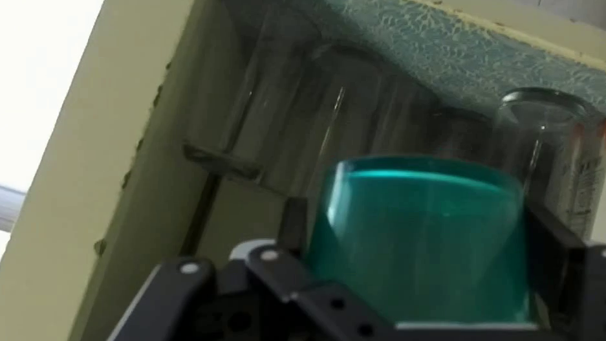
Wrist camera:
Of the two, the tapered translucent teal cup at [420, 260] and the spot at [594, 338], the one nearest the camera is the spot at [594, 338].
The depth of the spot at [378, 49] is 37.8cm.
The distance of the tapered translucent teal cup at [420, 260] from the spot at [284, 46] is about 29.5cm.
Measured from the camera, the spot at [205, 166] sits behind the spot at [121, 72] by 15.1cm.
Of the spot at [284, 46] and the spot at [393, 288], the one farther from the camera is the spot at [284, 46].
